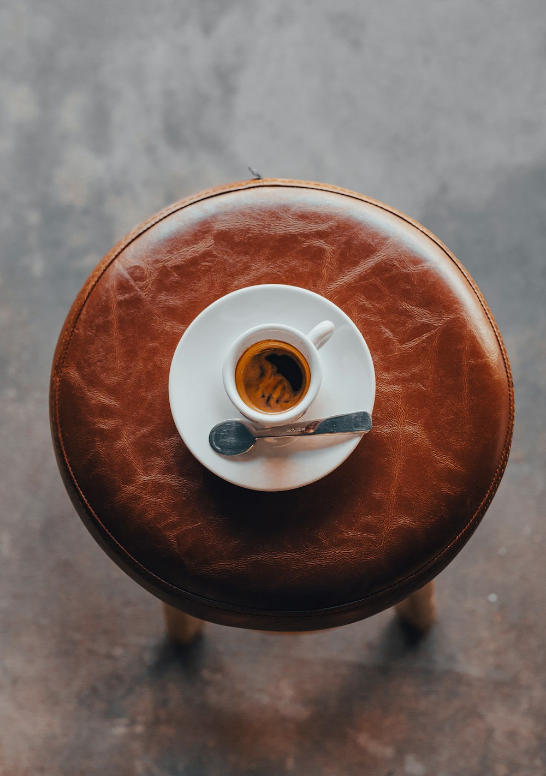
<question>The espresso cup at (275,371): how wide?
(A) 62 mm
(B) 18 mm
(C) 10 mm
(D) 34 mm</question>
<answer>(A)</answer>
<question>The white ceramic cup at (297,342): how wide?
(A) 35 mm
(B) 59 mm
(C) 12 mm
(D) 21 mm</question>
<answer>(B)</answer>
<question>The white saucer at (217,407): how wide?
(A) 67 mm
(B) 496 mm
(C) 255 mm
(D) 131 mm</question>
<answer>(D)</answer>
<question>The leather cushion at (321,518): how wide?
(A) 193 mm
(B) 120 mm
(C) 311 mm
(D) 75 mm</question>
<answer>(C)</answer>
<question>Now find how far the espresso cup at (275,371) is from the white ceramic cup at (297,342).
(A) 18 mm
(B) 30 mm</question>
<answer>(B)</answer>
<question>How long is the metal spoon at (249,434)?
(A) 157 mm
(B) 102 mm
(C) 66 mm</question>
<answer>(B)</answer>
<question>Depth reading at the espresso cup at (275,371)?
(A) 1648 mm
(B) 421 mm
(C) 663 mm
(D) 1045 mm</question>
<answer>(C)</answer>
<question>i need the depth for the metal spoon at (249,434)
(A) 654 mm
(B) 951 mm</question>
<answer>(A)</answer>
